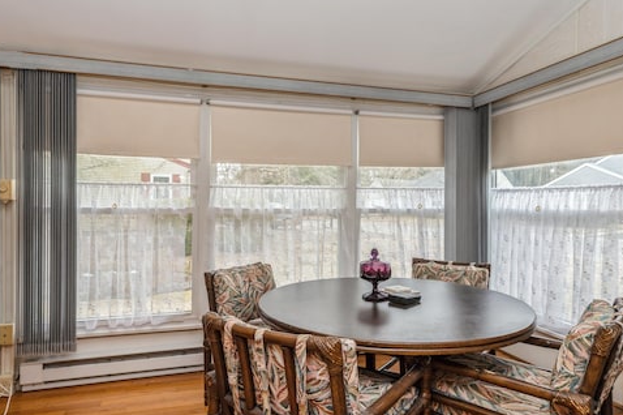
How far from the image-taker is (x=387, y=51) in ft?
10.9

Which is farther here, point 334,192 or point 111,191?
point 334,192

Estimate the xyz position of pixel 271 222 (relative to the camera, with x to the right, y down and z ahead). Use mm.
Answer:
(-331, 123, 3527)

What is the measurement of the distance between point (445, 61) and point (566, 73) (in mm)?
886

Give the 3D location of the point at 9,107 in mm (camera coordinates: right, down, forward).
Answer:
(-2078, -686, 2883)

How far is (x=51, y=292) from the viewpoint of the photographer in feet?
9.52

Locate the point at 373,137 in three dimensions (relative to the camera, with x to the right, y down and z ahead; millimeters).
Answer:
(546, -621, 3830)

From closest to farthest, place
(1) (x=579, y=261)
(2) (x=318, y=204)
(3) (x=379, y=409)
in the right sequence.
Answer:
(3) (x=379, y=409) < (1) (x=579, y=261) < (2) (x=318, y=204)

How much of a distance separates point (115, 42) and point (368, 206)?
2357 millimetres

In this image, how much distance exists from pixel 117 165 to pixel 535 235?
3.26 meters

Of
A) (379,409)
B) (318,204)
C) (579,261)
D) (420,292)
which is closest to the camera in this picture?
(379,409)

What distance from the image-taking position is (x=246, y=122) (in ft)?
11.3

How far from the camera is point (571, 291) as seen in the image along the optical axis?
3.15m

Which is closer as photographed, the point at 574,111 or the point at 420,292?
the point at 420,292

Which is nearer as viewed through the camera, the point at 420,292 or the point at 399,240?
the point at 420,292

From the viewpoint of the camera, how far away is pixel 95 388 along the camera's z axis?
297 cm

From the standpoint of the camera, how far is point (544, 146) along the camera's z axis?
132 inches

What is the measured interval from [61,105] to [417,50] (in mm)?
2639

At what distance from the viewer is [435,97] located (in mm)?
3831

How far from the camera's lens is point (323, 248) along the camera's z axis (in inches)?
145

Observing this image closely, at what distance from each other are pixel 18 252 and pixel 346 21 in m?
2.75

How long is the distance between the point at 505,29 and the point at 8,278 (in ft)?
13.0

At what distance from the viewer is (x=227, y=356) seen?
146 cm
